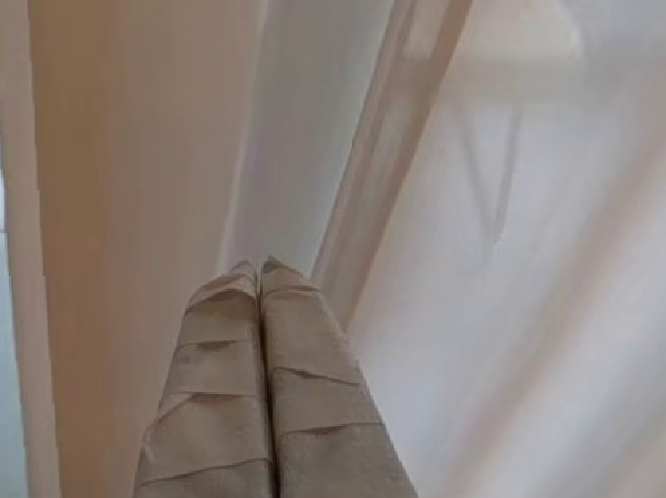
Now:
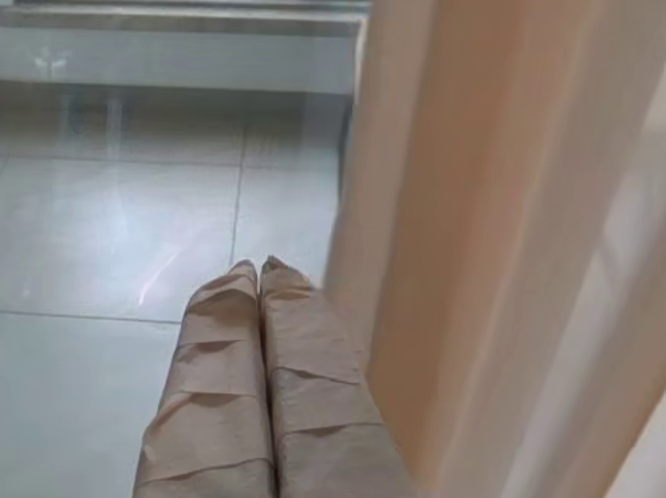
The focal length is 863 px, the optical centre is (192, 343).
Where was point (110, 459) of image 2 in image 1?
out of view
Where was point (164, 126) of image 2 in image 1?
hidden
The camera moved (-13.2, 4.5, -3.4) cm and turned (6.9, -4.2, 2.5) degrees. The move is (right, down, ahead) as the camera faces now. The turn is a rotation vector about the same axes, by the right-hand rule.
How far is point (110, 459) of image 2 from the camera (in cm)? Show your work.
Same point in image 1: out of view, so can't triangulate
Estimated depth ≈ 138.0 cm
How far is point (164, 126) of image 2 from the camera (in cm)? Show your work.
Same point in image 1: hidden, so can't triangulate
Estimated depth ≈ 194.4 cm
